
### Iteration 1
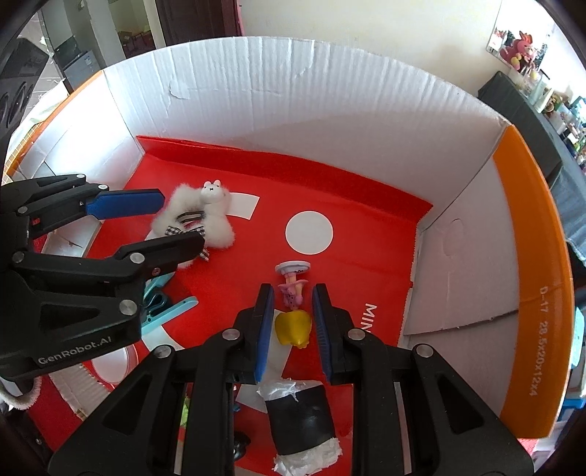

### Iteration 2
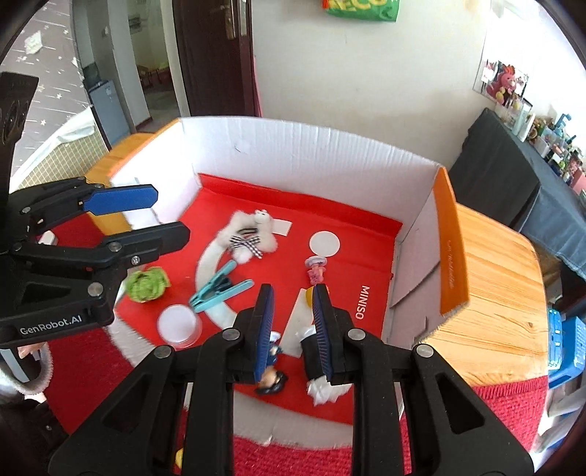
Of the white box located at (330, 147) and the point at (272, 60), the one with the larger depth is the point at (272, 60).
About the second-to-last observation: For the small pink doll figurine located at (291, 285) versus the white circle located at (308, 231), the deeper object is the white circle.
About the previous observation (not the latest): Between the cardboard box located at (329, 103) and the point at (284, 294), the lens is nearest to the cardboard box located at (329, 103).
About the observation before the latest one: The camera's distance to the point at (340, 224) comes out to 154 mm.
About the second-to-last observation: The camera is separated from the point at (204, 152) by 161 mm.
